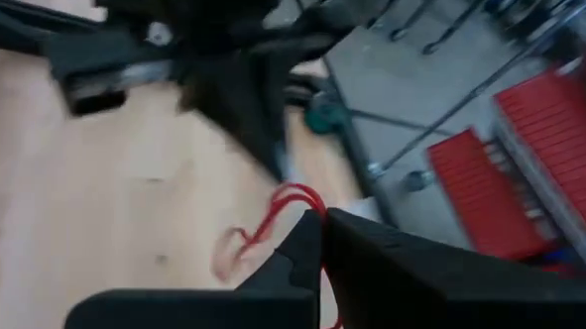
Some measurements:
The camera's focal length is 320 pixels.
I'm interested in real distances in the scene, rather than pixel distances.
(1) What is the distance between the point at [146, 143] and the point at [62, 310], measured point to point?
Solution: about 20.0 cm
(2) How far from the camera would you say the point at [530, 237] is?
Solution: about 110.2 cm
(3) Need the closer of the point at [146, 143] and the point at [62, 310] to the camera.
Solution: the point at [62, 310]
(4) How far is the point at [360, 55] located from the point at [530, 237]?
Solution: about 189.9 cm
